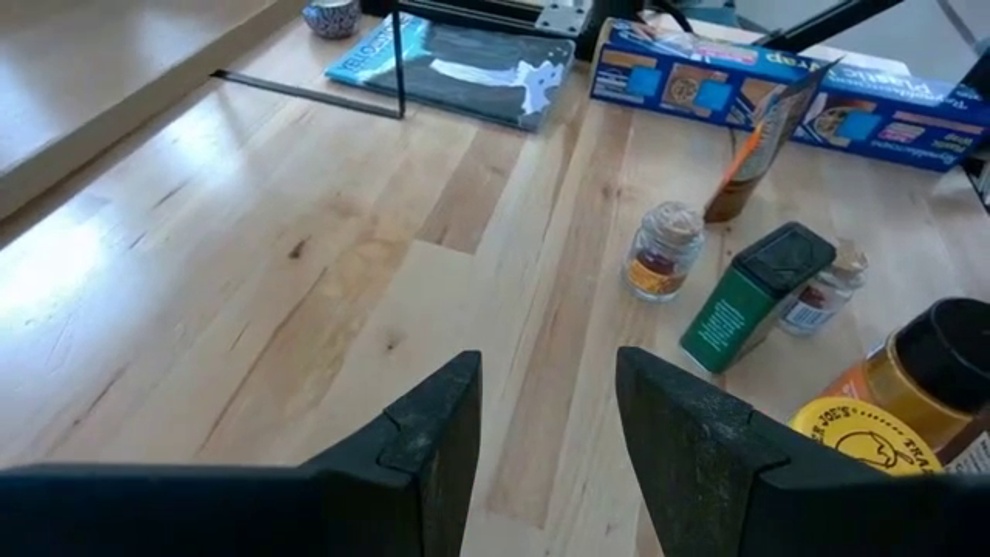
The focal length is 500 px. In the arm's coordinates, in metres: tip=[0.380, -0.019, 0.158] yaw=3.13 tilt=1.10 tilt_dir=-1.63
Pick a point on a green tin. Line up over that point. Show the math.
Green tin: pixel (778, 263)
Spot straight below the gripper: below the image
Error right in the image ≈ 0.141 m
Error up in the image ≈ 0.122 m
Image right, in the arm's axes = (cos(yaw), sin(yaw)) = (cos(3.13), sin(3.13)) = (-1.000, 0.012)
Image up, in the arm's axes = (-sin(yaw), cos(yaw)) = (-0.012, -1.000)
Move = error right × image right + error up × image up = 0.141 × (-1.000, 0.012) + 0.122 × (-0.012, -1.000) = (-0.142, -0.120) m
Goal = tip + move = (0.380, -0.019) + (-0.142, -0.120) = (0.238, -0.139) m
Distance to move = √((-0.142)² + (-0.120)²) = 0.186 m
Lined up before moving (within 0.02 m)? 0.186 ≥ 0.02, so no
